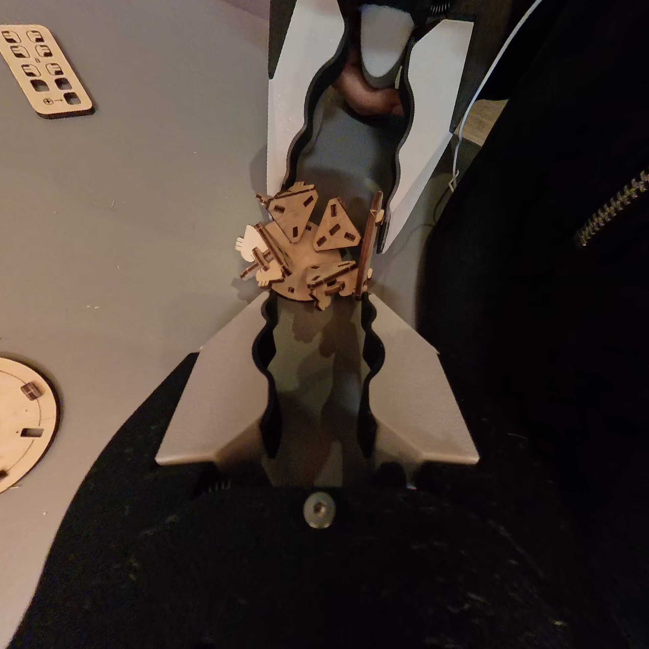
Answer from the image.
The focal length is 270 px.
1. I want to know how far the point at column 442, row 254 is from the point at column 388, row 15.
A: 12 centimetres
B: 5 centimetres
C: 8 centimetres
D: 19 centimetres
A
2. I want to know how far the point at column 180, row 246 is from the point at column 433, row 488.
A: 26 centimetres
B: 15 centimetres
B
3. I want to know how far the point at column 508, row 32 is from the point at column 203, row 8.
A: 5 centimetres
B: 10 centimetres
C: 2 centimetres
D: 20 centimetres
D
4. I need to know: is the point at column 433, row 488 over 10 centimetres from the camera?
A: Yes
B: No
B
